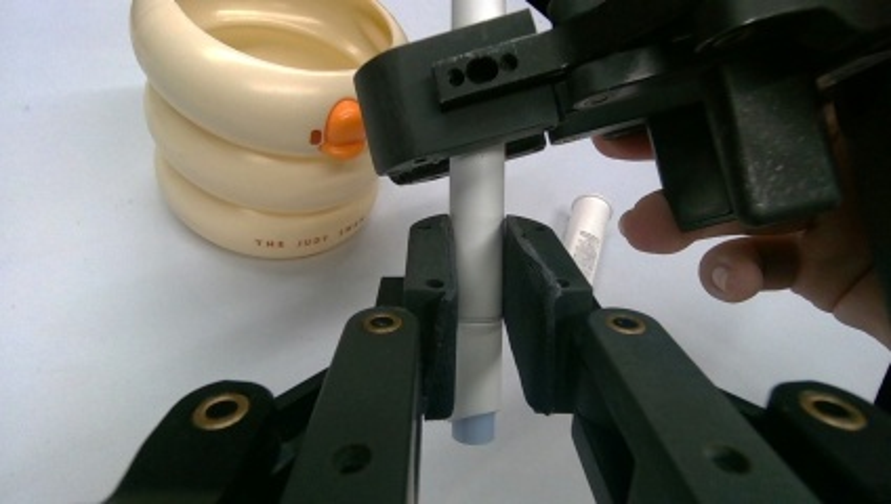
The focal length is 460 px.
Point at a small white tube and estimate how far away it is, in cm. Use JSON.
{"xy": [591, 211], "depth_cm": 28.7}
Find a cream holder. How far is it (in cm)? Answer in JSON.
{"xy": [267, 179], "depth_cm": 16.7}
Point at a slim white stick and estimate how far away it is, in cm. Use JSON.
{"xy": [478, 169], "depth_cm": 9.2}
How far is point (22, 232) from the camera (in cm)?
18.2
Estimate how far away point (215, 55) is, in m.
0.14
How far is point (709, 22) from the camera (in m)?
0.07
